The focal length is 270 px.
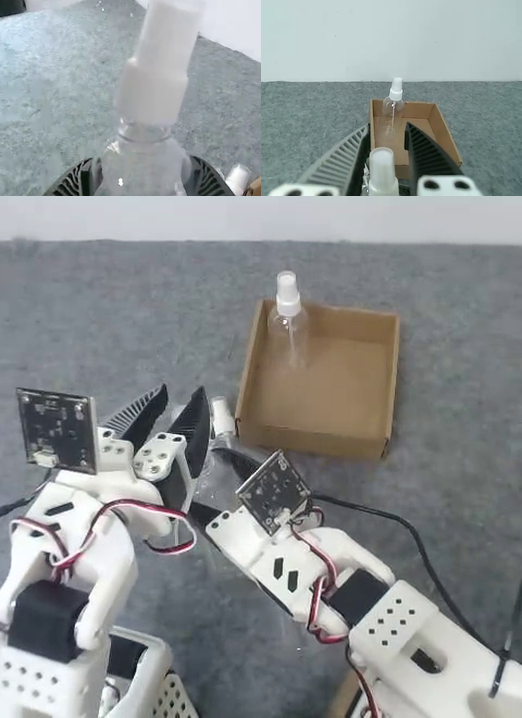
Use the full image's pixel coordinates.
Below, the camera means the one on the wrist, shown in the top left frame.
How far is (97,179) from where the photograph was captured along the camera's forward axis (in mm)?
114

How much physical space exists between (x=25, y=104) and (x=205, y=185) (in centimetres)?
31.8

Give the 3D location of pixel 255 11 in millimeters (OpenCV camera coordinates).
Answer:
(235, -164, 507)

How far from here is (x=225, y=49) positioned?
0.561m

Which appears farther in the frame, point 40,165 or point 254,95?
point 254,95

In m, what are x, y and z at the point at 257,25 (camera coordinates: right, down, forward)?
(0.243, -0.140, 0.515)

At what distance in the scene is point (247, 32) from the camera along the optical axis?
53.6cm

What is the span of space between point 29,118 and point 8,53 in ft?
0.586

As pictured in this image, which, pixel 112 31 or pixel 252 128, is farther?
pixel 112 31

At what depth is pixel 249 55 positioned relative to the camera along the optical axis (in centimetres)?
55.0

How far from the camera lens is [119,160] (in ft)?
0.368

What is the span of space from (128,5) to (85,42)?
21.1 cm

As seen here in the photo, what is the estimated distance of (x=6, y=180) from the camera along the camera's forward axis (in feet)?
0.921

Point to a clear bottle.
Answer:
[142,192]

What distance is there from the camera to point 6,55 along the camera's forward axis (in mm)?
471

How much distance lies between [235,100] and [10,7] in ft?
3.485

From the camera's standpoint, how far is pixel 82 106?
0.372 m
